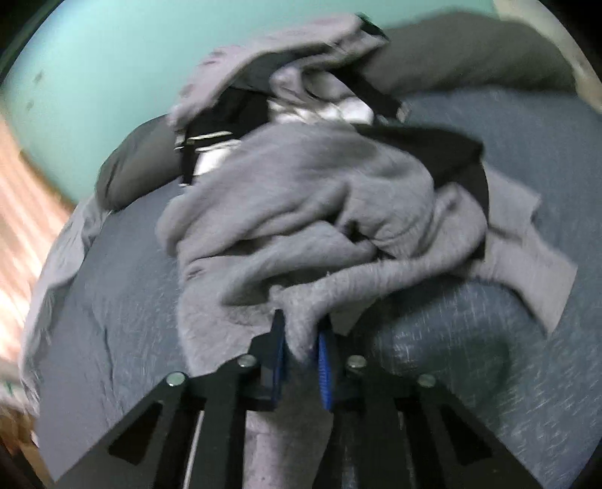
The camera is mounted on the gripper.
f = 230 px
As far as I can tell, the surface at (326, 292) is 11.0 centimeters from the camera.
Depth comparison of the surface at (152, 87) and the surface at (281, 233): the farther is the surface at (152, 87).
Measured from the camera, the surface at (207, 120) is 35.9 centimeters away.
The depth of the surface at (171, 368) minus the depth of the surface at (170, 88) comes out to -42.7 centimeters.
